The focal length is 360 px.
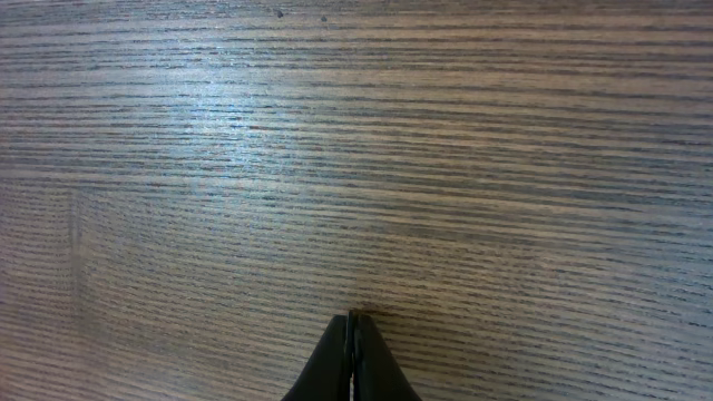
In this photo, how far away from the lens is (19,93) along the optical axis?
0.12m

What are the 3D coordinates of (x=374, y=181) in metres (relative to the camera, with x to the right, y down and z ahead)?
(0.006, -0.005, 0.098)

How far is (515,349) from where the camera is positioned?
0.09 metres

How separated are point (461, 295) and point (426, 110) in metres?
0.05

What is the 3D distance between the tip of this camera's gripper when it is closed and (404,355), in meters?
0.02

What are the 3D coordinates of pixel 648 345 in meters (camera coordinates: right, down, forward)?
(0.073, 0.036, 0.089)

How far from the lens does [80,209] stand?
0.12 meters

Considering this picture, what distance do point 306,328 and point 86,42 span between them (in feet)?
0.36

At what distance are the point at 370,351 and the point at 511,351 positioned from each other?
0.150ft

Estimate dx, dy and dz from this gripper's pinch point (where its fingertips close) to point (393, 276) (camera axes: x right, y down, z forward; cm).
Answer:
(1.1, -1.4, 0.3)

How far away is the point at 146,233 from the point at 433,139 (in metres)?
0.09

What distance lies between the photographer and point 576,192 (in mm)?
88

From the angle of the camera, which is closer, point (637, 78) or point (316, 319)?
point (637, 78)

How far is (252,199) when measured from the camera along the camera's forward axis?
10.5cm

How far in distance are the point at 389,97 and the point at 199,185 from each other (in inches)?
2.40

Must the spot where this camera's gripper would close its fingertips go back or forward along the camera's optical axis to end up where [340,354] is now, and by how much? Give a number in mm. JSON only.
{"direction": "back", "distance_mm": 25}

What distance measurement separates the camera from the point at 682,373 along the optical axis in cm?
8.8

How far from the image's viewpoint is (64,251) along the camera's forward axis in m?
0.12

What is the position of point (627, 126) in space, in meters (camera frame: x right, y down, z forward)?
(0.065, -0.017, 0.085)

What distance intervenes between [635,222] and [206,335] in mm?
123

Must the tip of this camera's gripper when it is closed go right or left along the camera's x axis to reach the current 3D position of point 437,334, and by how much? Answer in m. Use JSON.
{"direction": "right", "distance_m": 0.023}

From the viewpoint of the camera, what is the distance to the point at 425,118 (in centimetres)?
9.3

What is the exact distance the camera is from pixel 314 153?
10.0 centimetres

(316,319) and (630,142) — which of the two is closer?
(630,142)
